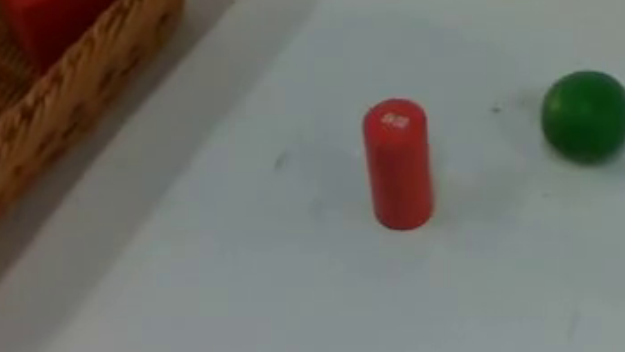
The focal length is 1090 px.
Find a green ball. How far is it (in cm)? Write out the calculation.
Position in the image: (588, 110)
Edge pixels: (587, 70), (587, 162)
Size in pixels = 162 - 70 = 92 px
True size: about 4.4 cm
Depth = focal length * true size / size in pixels = 1090 * 4.4 / 92 = 52.1 cm
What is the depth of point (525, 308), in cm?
48.5
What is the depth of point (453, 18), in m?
0.623
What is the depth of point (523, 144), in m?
0.553
